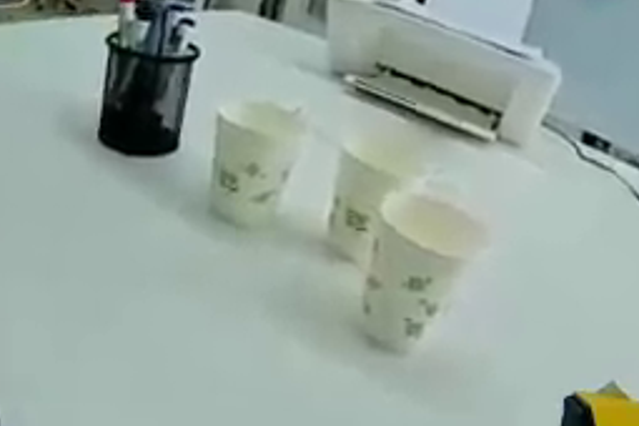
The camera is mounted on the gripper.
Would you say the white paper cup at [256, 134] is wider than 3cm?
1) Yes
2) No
1
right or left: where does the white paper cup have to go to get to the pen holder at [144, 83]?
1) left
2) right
1
